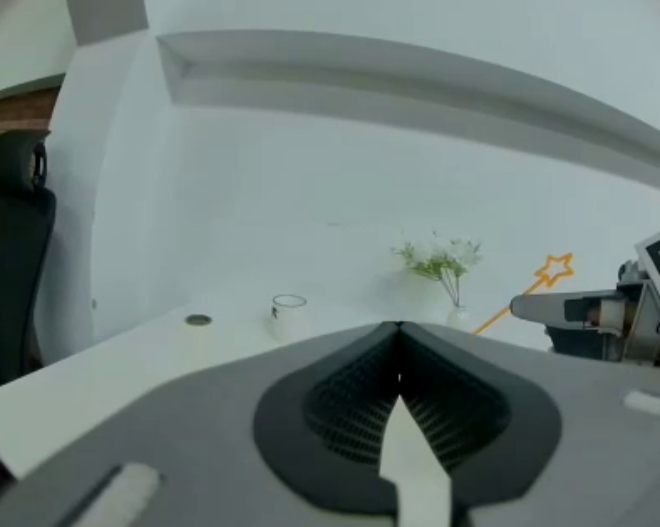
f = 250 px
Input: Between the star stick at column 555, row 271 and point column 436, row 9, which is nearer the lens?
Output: Point column 436, row 9.
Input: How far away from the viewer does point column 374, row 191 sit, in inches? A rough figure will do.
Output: Approx. 24 inches.
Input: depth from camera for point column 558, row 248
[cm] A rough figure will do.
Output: Approx. 57 centimeters.
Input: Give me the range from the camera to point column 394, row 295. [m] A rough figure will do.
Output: Approx. 0.66 meters.
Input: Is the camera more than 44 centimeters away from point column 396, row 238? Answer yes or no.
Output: Yes.
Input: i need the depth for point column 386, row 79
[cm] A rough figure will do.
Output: Approx. 56 centimeters.
